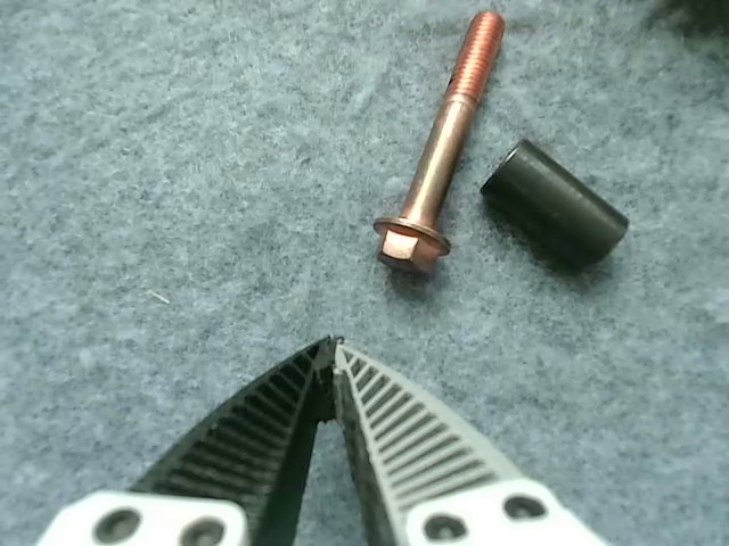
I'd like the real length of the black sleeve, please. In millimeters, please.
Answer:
34 millimetres
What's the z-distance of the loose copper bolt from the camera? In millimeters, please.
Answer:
134 millimetres
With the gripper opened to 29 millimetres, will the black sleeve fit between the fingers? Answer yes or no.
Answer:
Yes
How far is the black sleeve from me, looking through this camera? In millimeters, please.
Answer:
127 millimetres
